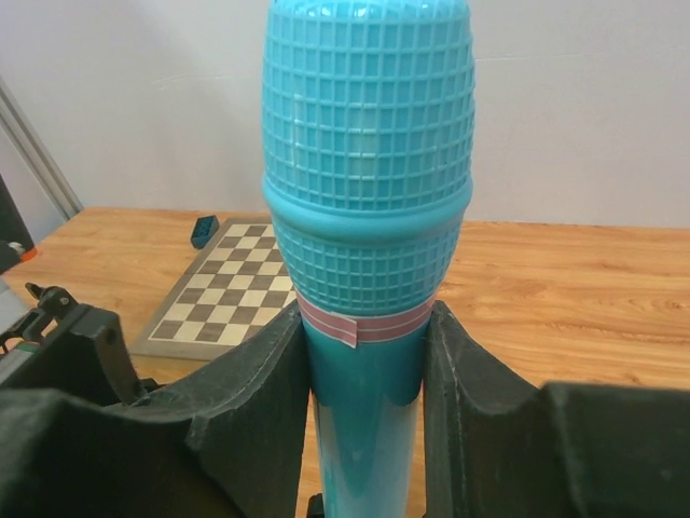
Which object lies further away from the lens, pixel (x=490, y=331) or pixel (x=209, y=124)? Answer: Pixel (x=209, y=124)
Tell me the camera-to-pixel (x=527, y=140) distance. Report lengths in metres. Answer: 0.590 m
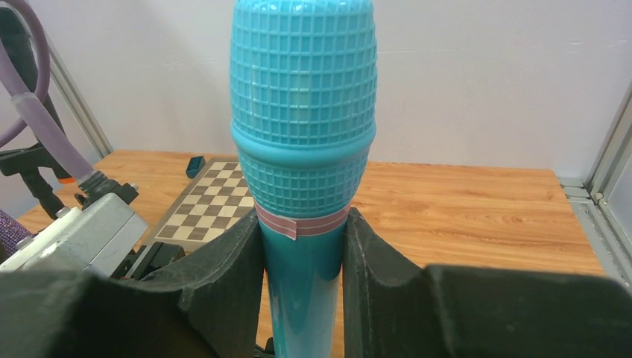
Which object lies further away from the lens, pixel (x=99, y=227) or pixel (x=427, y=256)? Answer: Pixel (x=427, y=256)
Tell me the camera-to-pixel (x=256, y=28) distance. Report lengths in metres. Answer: 0.072 m
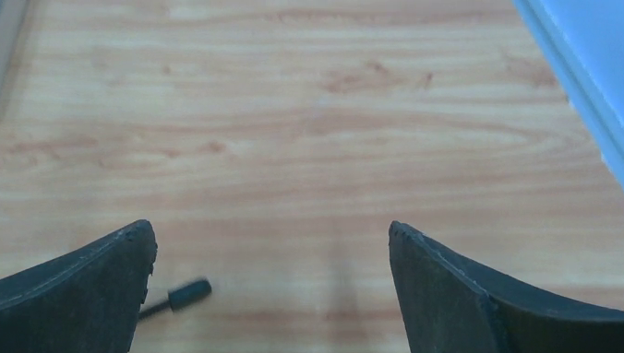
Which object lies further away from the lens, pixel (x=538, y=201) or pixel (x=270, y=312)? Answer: Pixel (x=538, y=201)
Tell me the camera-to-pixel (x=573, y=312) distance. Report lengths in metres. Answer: 0.067 m
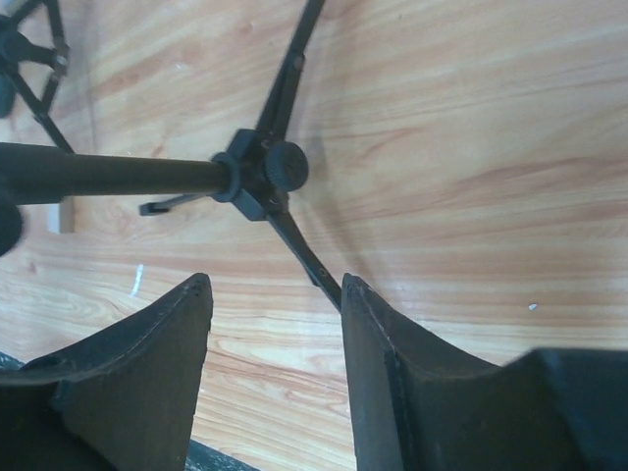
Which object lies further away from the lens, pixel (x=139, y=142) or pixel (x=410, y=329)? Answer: Pixel (x=139, y=142)
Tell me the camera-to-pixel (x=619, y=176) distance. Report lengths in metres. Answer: 0.144 m
